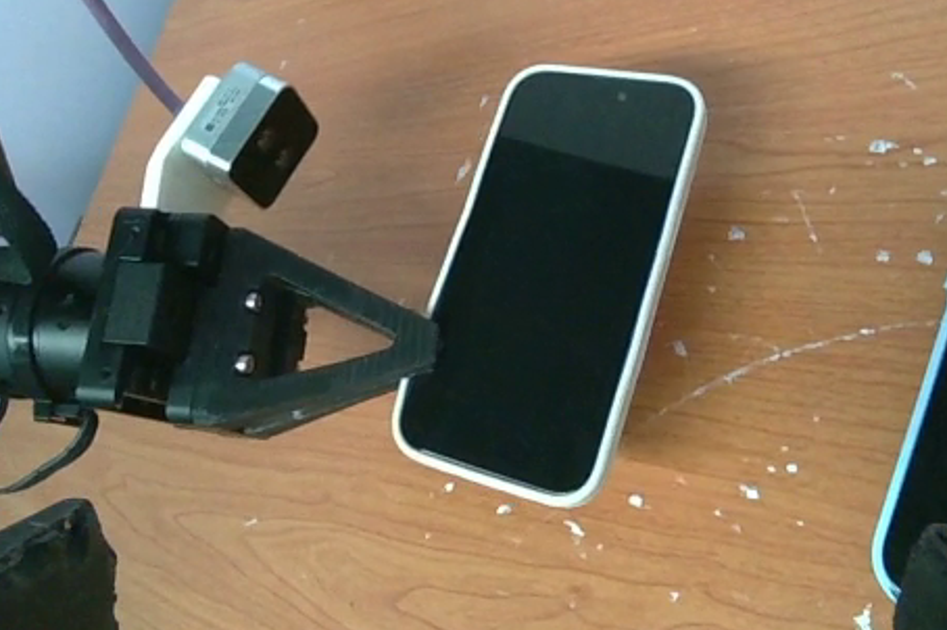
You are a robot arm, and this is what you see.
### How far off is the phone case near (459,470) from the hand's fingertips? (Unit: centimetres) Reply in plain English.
I'd put it at 18.2 cm.

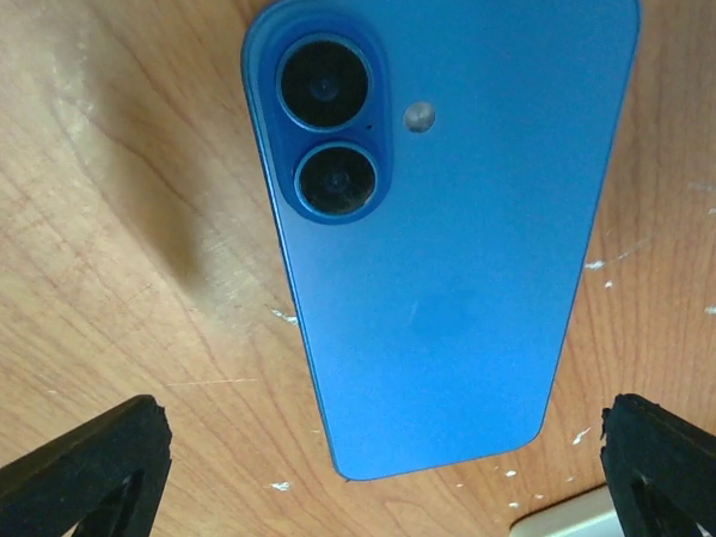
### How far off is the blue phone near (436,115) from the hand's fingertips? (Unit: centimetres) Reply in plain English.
I'd put it at 6.1 cm.

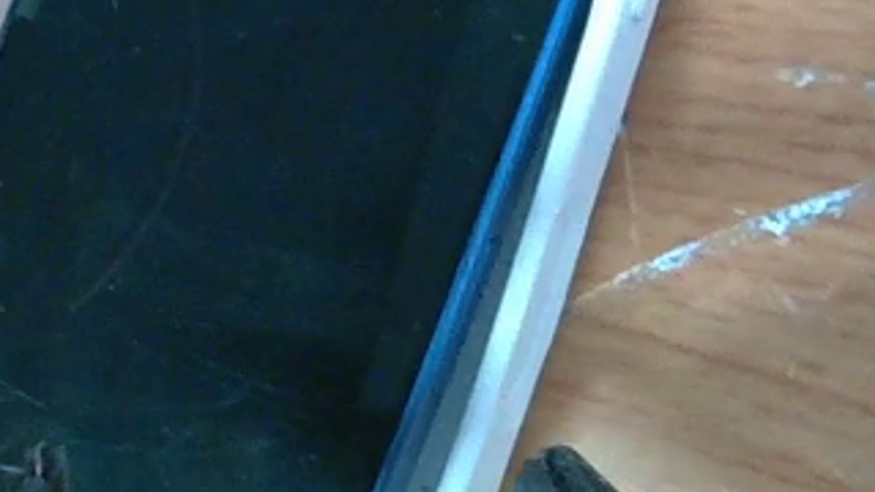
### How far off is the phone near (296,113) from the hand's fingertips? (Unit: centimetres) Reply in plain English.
I'd put it at 4.3 cm.

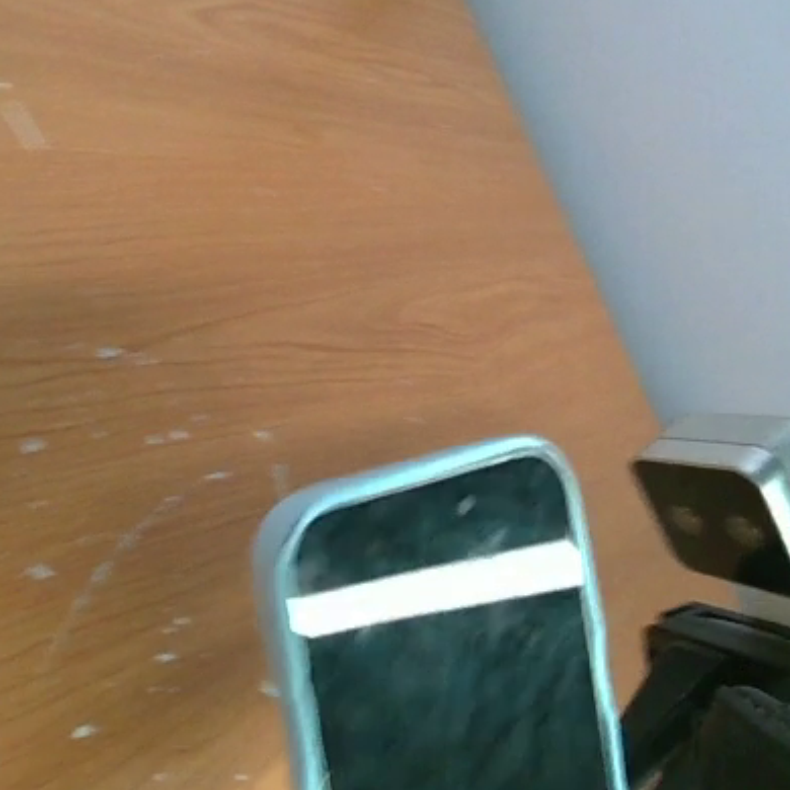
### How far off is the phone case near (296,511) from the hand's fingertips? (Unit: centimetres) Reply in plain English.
I'd put it at 6.0 cm.

